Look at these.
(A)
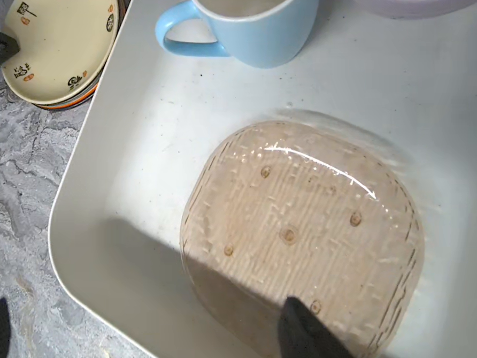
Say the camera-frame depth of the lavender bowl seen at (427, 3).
23.4 centimeters.
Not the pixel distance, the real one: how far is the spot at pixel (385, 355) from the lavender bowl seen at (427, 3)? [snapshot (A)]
20.3 centimeters.
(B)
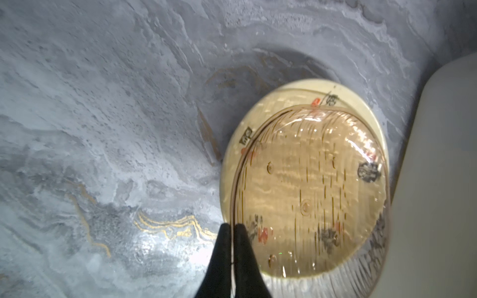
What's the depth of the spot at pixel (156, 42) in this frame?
14.6 centimeters.
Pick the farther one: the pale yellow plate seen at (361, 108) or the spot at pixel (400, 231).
The spot at pixel (400, 231).
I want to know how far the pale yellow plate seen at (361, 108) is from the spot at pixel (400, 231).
12.8 centimeters.
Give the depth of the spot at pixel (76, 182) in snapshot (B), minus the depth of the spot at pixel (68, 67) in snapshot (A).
-19.6 centimeters.
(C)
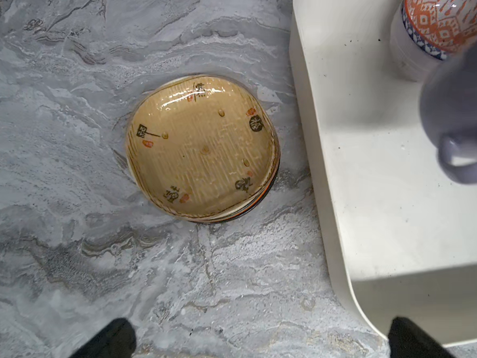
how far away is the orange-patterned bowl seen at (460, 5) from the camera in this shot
31.1 centimeters.
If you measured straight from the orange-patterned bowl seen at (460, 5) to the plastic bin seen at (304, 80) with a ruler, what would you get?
22.9 centimeters.
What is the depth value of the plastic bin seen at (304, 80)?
27.9 centimeters.
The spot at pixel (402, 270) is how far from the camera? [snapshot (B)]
15.6 centimeters.
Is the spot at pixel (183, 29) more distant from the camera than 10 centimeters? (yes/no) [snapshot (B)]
Yes.
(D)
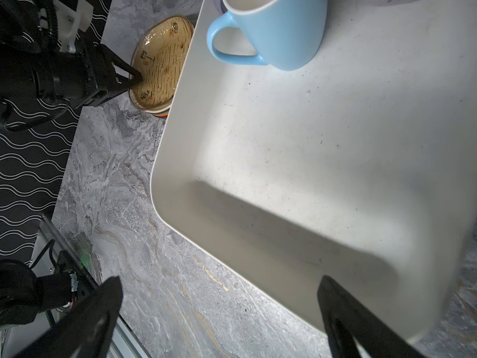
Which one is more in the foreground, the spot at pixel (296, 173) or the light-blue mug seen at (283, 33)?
The light-blue mug seen at (283, 33).
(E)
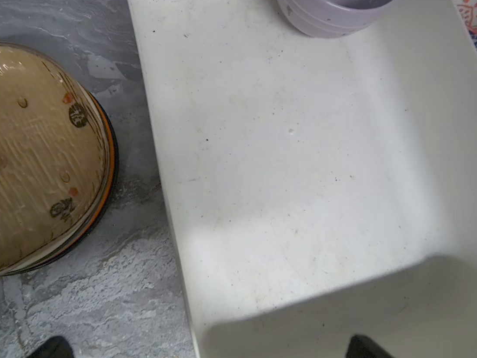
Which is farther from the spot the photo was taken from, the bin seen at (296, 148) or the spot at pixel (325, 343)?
The bin seen at (296, 148).
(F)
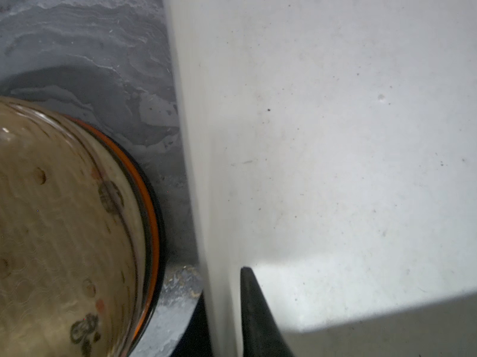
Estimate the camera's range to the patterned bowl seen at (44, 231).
10.7 centimeters.
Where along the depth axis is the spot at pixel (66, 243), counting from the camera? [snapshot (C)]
29.7 centimeters.
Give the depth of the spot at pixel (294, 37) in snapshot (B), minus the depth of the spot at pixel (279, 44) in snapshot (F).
3.0 centimeters.
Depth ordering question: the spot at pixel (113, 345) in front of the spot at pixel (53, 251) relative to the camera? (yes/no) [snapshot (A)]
No.
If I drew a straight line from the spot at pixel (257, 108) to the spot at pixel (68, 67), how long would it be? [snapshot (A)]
19.7 centimeters.
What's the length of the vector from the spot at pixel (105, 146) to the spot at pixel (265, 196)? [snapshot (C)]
19.4 centimeters.
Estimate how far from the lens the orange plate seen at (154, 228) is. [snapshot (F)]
10.9 centimeters.
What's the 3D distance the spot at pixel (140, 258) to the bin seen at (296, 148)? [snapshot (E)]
16.3 centimeters.
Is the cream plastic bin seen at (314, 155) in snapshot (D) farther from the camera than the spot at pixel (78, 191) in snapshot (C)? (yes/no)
No.
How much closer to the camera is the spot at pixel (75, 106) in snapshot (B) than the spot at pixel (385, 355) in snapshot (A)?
13.9 centimeters.
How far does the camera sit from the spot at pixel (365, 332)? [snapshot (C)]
25.8 centimeters.
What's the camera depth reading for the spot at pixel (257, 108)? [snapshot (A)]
31.0 centimeters.
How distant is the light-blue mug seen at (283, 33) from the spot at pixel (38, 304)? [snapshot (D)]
56.2 centimeters.
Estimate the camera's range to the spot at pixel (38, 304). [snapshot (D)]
34.5 centimeters.
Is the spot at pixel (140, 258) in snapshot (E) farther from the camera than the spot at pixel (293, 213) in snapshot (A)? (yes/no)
No.
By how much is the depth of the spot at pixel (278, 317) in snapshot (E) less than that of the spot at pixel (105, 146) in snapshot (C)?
9.5 centimeters.
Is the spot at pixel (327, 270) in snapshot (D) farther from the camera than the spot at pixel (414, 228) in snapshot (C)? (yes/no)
No.
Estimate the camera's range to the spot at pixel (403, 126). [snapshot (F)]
13.2 centimeters.
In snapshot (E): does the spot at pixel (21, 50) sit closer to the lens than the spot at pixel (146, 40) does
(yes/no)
Yes.
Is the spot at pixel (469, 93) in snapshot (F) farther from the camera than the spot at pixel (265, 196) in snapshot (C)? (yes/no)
No.
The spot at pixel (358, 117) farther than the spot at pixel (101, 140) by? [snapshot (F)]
2.9 centimeters.
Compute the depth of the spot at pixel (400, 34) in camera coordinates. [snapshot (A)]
29.6 centimeters.
